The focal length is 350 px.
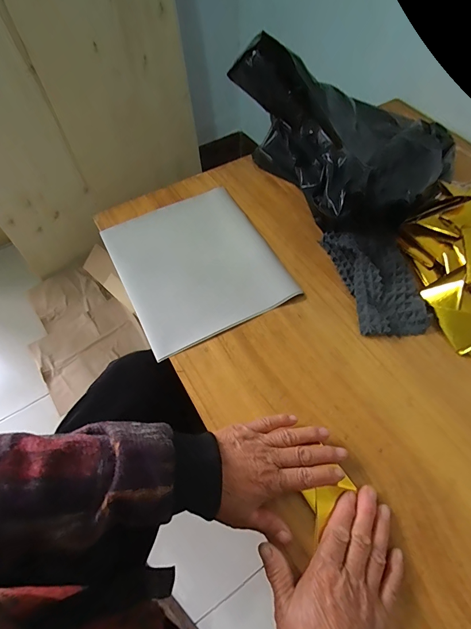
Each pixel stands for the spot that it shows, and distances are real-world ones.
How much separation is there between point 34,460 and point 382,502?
0.314m

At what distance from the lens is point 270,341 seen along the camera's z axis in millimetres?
445

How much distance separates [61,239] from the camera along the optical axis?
1.056 meters

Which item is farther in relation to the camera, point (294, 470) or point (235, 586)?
point (235, 586)

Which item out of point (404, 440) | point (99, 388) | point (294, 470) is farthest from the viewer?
point (99, 388)

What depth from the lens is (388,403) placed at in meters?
0.397

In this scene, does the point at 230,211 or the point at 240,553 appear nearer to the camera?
the point at 230,211

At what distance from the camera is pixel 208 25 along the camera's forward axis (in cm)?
101.7

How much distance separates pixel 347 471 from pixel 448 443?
118 millimetres

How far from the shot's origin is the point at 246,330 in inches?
17.76

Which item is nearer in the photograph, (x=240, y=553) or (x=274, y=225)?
(x=274, y=225)

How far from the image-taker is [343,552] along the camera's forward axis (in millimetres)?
306

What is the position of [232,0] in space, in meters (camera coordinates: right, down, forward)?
(-0.007, -0.903, 1.007)

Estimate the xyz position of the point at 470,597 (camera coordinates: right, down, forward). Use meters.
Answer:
(0.206, 0.248, 0.308)

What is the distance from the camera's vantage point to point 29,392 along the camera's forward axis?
3.132 feet

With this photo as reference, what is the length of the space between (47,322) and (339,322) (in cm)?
83.5

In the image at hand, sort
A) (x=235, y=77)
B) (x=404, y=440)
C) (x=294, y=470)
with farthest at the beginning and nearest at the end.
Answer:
(x=235, y=77) > (x=404, y=440) > (x=294, y=470)

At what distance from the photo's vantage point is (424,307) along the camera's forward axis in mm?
439

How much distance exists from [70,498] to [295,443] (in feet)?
0.678

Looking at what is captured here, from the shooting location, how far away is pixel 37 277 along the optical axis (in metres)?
1.126

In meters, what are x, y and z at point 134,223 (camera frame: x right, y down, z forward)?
(-0.156, -0.140, 0.543)

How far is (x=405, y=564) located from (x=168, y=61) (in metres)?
1.138

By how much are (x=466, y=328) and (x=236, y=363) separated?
0.931 feet
